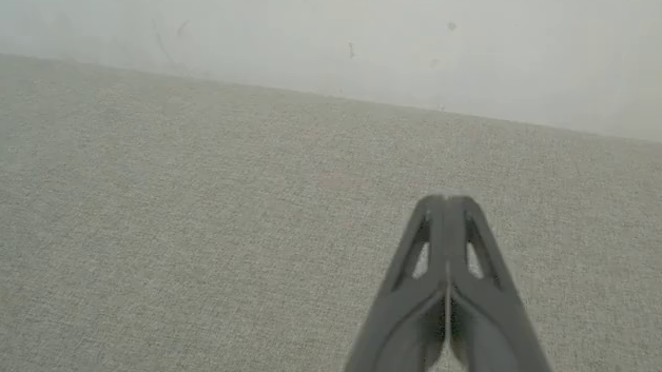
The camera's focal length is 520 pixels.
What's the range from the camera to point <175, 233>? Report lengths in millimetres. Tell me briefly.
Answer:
The distance between the lens and point <175, 233> is 354 mm.
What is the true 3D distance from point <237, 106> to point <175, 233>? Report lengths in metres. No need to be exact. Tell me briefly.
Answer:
The straight-line distance between point <237, 106> and point <175, 233> is 0.19 m.
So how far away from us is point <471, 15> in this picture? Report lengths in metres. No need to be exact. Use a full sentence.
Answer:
From where the picture was taken, point <471, 15> is about 0.57 m away.
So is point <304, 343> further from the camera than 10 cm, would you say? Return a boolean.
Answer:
True
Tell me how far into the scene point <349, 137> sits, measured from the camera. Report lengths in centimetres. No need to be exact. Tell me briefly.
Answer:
Point <349, 137> sits 45 cm from the camera.
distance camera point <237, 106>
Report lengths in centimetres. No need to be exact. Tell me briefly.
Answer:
Point <237, 106> sits 51 cm from the camera.
